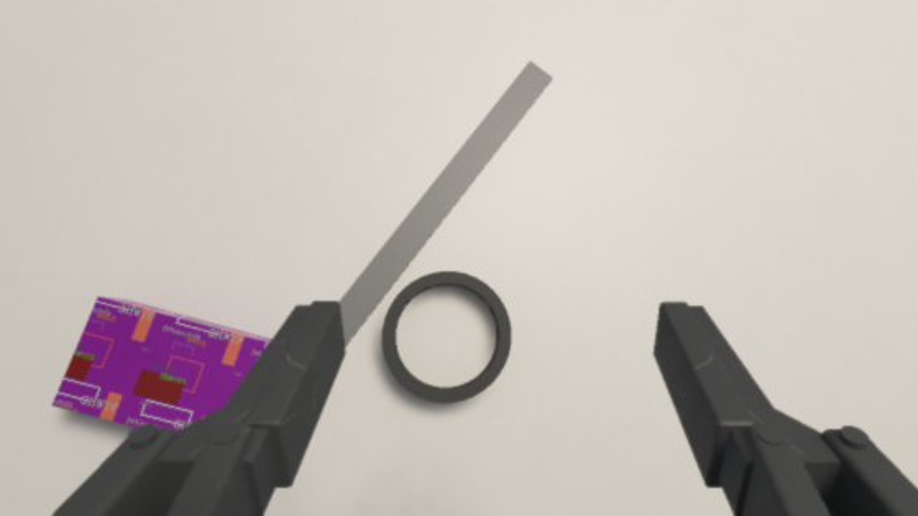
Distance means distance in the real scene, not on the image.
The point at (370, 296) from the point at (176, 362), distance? 132 mm
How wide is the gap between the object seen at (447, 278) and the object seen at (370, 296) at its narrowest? 9 mm
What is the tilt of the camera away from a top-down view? 8 deg
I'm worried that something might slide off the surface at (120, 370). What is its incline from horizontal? 0 deg
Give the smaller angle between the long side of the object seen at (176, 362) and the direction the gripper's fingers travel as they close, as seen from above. 15 deg
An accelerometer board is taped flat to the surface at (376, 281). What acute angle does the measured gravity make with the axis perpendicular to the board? 0 deg
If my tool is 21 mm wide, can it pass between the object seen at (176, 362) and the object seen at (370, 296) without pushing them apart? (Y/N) N
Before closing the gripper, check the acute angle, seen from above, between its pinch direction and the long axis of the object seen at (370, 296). 54 deg
